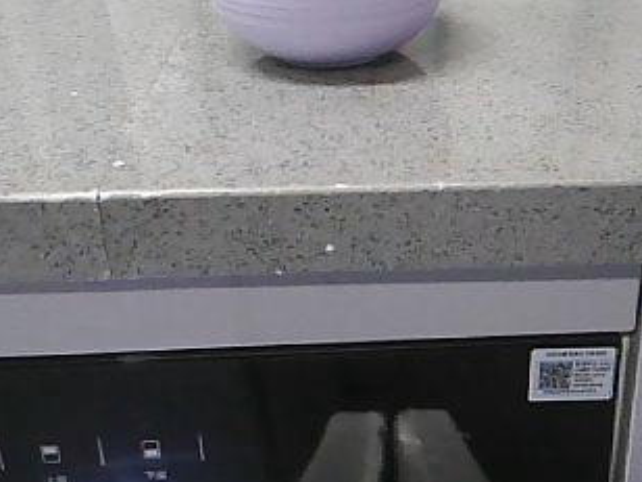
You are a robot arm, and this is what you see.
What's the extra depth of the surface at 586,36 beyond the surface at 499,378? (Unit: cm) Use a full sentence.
The camera's distance to the surface at 586,36 is greater than its distance to the surface at 499,378 by 8 cm.
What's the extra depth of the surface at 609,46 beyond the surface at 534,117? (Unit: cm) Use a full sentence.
The camera's distance to the surface at 609,46 is greater than its distance to the surface at 534,117 by 8 cm.
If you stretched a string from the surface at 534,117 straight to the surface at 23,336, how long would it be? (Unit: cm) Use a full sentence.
The Euclidean distance from the surface at 534,117 to the surface at 23,336 measures 25 cm.
